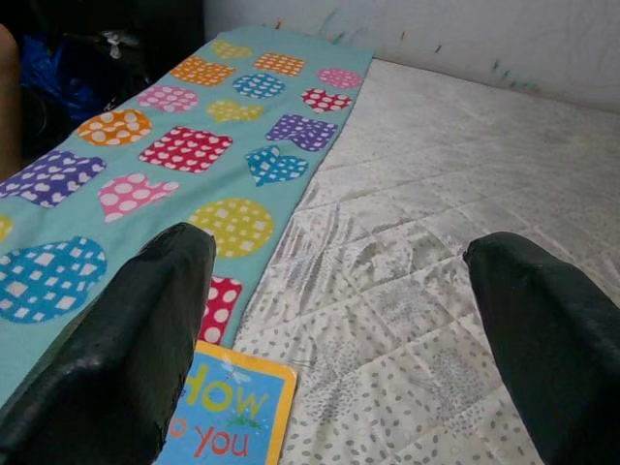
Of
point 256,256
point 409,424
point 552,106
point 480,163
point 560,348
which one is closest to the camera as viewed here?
point 560,348

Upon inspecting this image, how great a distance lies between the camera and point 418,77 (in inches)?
47.68

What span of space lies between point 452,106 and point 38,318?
41.20 inches

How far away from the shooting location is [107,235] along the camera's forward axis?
56.3cm

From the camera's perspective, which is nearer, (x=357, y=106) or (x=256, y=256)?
(x=256, y=256)

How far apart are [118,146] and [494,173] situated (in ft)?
2.502

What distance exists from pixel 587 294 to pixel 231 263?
52.1 centimetres

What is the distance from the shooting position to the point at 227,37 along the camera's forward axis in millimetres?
1191

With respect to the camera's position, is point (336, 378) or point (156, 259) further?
point (336, 378)

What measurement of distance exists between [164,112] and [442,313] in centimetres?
67.8

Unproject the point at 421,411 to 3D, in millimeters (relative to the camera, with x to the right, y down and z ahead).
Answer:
(126, 204, 445)

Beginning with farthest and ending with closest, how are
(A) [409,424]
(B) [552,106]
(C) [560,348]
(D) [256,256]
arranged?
(B) [552,106] → (D) [256,256] → (A) [409,424] → (C) [560,348]

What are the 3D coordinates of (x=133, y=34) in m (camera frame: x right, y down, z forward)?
(-0.494, -0.545, 1.091)

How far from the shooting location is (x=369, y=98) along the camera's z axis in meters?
1.048

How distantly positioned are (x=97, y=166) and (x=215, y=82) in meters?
0.412

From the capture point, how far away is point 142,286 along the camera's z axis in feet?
0.217

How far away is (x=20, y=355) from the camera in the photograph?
42.4 cm

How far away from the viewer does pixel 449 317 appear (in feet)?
1.794

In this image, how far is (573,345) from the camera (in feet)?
0.207

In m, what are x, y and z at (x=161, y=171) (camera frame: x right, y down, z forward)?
(-0.263, -0.103, 0.692)

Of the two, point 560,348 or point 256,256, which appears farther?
point 256,256

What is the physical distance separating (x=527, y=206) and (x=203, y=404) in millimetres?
687

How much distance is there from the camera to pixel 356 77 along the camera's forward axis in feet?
3.678
